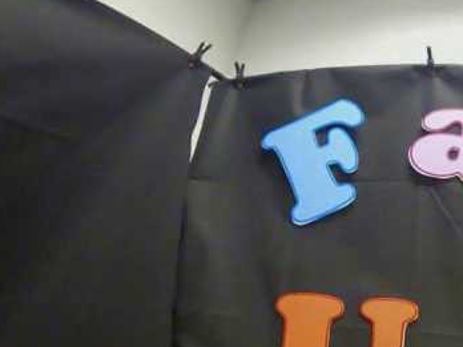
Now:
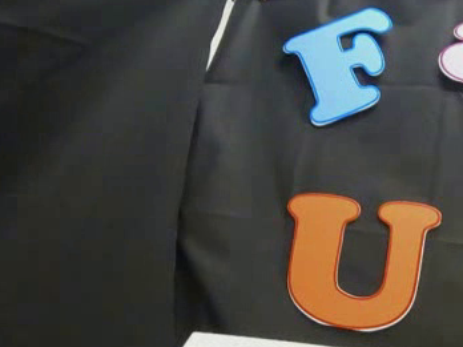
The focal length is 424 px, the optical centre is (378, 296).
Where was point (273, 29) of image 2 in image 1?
[251, 121]
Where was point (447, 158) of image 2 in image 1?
[421, 253]
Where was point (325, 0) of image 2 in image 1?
[299, 90]
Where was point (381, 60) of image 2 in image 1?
[354, 156]
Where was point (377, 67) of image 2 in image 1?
[351, 163]
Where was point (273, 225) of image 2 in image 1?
[263, 323]
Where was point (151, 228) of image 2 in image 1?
[148, 324]
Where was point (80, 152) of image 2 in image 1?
[79, 253]
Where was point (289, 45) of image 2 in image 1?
[267, 140]
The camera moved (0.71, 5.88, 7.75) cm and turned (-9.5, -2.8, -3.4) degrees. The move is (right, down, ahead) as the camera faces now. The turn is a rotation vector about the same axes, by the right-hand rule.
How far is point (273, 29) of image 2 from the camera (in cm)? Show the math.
In image 1: (251, 121)
Lens distortion: too large to triangulate
Estimated depth: about 82.5 cm
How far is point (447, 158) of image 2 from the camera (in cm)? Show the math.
In image 1: (421, 253)
Lens distortion: too large to triangulate
Estimated depth: about 78.8 cm
